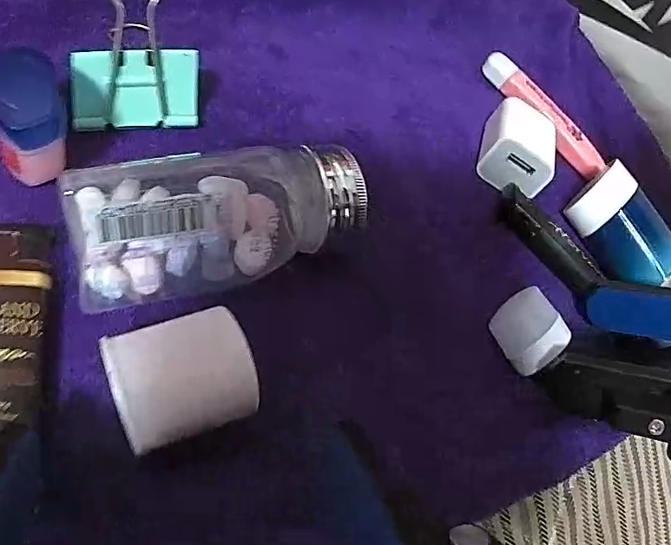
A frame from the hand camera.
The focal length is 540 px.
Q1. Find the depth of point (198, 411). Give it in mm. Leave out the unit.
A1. 112

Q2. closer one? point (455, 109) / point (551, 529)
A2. point (551, 529)

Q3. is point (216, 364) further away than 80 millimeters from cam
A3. yes

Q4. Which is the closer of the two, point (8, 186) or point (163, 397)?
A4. point (163, 397)

